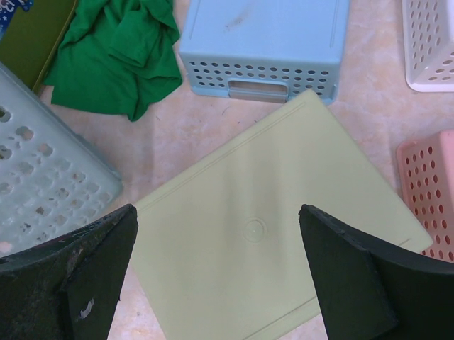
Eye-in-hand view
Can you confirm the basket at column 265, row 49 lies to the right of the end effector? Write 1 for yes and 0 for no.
1
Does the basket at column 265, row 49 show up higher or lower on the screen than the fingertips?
higher
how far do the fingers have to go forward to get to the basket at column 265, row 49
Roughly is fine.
226 mm
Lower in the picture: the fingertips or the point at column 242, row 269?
the point at column 242, row 269
